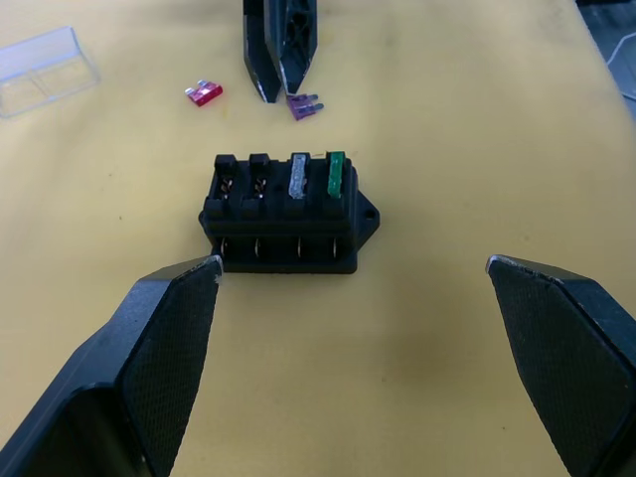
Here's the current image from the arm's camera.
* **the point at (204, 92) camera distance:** 23.4cm
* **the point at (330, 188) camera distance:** 14.6cm
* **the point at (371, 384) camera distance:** 13.6cm
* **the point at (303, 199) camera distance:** 15.0cm
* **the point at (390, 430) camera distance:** 12.6cm
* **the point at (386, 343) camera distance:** 14.4cm
